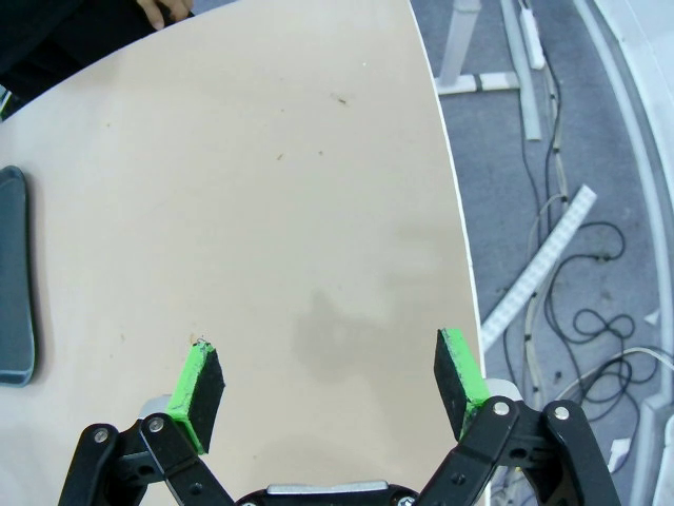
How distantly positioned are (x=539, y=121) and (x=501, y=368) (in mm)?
785

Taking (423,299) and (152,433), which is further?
(423,299)

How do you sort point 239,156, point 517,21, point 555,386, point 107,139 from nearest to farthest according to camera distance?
point 239,156 → point 107,139 → point 555,386 → point 517,21

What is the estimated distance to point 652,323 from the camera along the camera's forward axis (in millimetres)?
938

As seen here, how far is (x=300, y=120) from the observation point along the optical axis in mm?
291

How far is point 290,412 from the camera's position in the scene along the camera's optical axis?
0.876 ft

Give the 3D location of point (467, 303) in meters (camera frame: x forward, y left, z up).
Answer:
(0.255, -0.087, -0.029)

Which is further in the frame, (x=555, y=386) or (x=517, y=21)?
(x=517, y=21)

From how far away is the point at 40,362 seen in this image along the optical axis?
0.32 metres

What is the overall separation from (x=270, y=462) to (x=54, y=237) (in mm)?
321

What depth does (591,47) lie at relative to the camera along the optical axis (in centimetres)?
105.3

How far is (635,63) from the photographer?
963 mm

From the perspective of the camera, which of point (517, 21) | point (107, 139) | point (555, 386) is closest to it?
point (107, 139)

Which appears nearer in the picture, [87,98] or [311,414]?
[311,414]

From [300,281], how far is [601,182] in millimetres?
1169

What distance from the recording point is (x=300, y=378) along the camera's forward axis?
269mm

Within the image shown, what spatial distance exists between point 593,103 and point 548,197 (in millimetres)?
418

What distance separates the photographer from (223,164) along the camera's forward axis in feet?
0.98

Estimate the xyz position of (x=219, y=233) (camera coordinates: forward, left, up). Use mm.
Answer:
(293, 97, 22)

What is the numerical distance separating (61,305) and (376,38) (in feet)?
1.31

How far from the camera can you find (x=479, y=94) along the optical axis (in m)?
1.11

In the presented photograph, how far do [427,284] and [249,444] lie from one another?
0.18 meters

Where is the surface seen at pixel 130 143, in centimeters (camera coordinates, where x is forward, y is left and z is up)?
(32.3, 20.7, 11.4)
